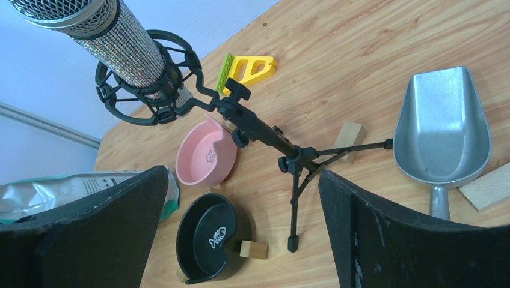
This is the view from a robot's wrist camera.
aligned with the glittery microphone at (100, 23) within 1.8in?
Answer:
No
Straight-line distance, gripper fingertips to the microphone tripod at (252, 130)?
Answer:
About 118mm
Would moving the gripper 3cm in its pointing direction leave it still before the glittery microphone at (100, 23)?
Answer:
Yes
